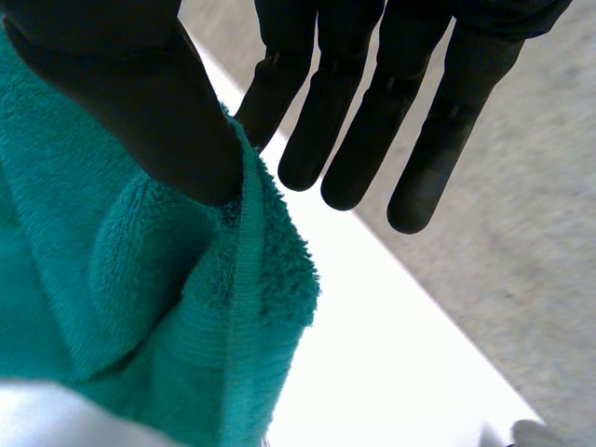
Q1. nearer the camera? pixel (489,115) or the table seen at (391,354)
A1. the table seen at (391,354)

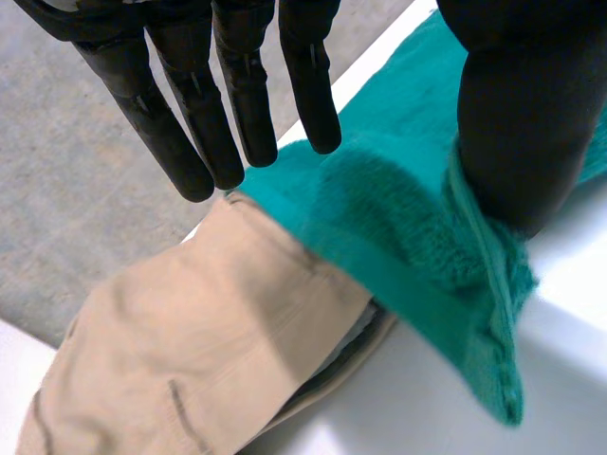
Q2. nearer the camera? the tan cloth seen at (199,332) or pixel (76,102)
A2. the tan cloth seen at (199,332)

